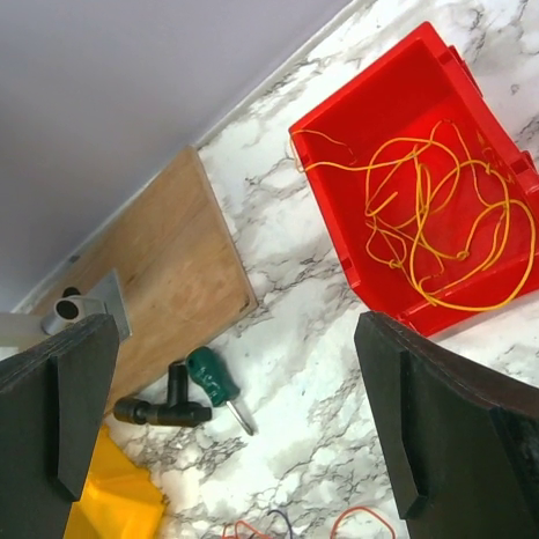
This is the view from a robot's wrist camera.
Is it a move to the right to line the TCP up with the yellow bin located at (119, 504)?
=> No.
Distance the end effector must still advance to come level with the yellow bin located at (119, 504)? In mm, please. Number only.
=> 22
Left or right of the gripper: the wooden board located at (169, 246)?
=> left
